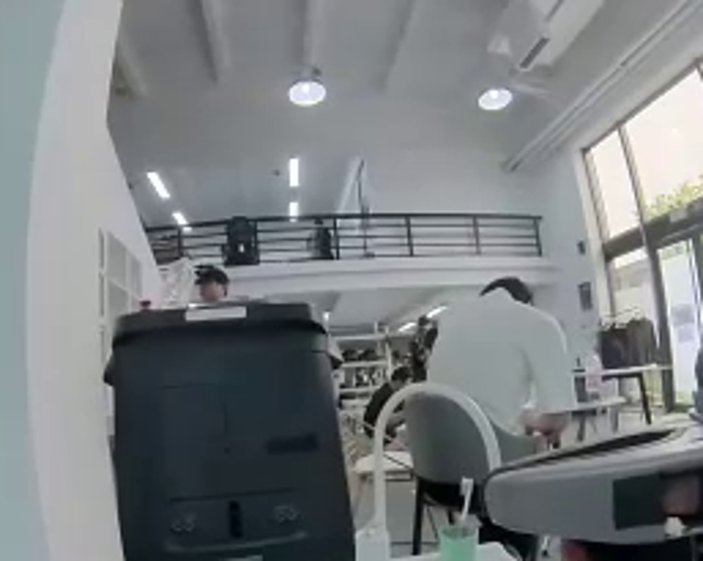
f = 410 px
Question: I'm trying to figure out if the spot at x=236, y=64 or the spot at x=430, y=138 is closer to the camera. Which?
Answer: I'd say the spot at x=236, y=64.

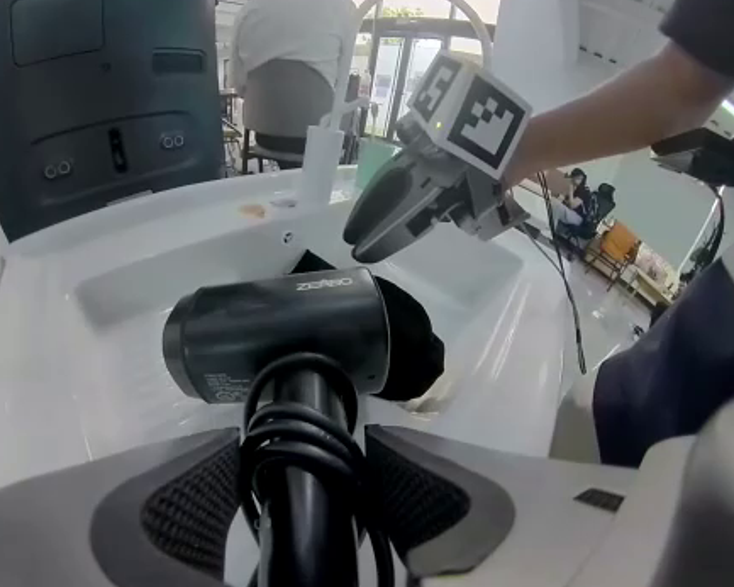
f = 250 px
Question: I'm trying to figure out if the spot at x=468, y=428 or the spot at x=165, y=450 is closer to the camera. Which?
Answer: I'd say the spot at x=165, y=450.

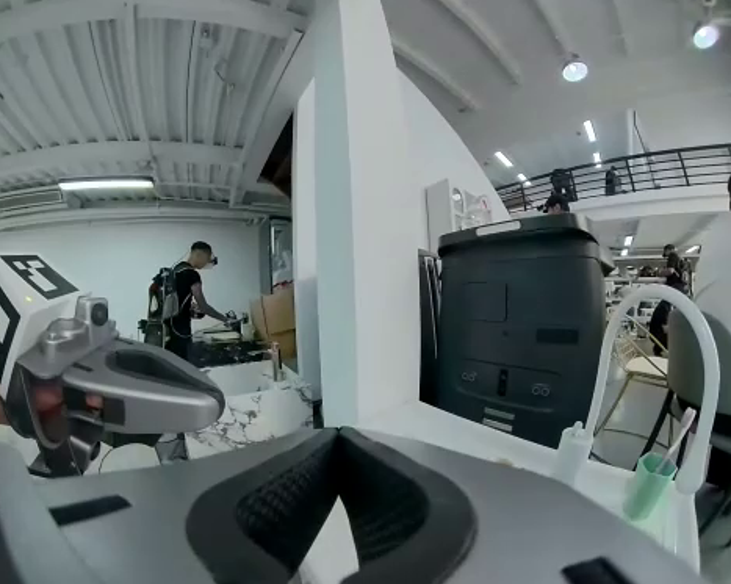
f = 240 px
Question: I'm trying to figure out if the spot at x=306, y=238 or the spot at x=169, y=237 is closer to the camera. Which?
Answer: I'd say the spot at x=306, y=238.

